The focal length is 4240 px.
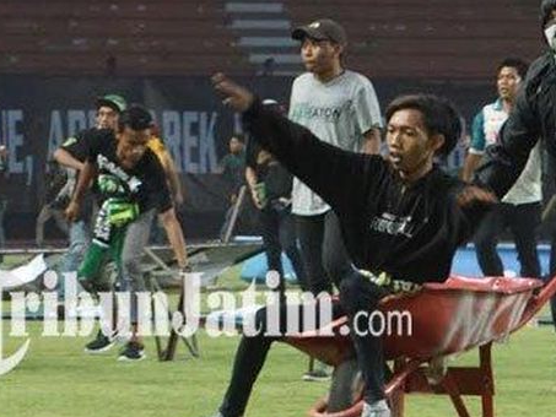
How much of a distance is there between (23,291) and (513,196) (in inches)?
278

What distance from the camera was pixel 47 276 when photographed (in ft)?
113

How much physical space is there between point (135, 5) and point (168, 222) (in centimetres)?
4338

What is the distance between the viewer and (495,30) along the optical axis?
7090cm

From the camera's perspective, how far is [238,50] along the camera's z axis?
68.5 meters

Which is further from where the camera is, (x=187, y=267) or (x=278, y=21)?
(x=278, y=21)

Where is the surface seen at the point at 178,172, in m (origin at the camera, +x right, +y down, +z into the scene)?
(-1.40, -0.51, 59.69)

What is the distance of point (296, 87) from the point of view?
22.3 meters

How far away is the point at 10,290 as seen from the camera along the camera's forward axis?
1390 inches

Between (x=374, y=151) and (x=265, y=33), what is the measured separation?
1884 inches

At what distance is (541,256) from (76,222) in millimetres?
9617

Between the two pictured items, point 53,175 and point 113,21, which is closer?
point 53,175

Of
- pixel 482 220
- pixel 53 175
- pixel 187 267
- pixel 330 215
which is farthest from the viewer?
pixel 53 175

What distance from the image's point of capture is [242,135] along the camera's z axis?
5975 cm

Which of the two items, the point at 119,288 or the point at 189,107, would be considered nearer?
the point at 119,288

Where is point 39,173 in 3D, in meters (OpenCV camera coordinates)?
(-3.33, -0.49, 59.26)

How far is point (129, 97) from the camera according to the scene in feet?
192

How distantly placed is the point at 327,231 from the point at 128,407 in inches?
59.2

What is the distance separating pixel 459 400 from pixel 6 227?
1700 inches

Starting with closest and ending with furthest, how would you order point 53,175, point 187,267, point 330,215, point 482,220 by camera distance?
1. point 482,220
2. point 330,215
3. point 187,267
4. point 53,175

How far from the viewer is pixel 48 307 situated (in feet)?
107

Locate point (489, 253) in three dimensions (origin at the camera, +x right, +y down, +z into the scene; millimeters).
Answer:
(1457, 309, 29291)

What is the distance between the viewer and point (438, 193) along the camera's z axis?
15.4m
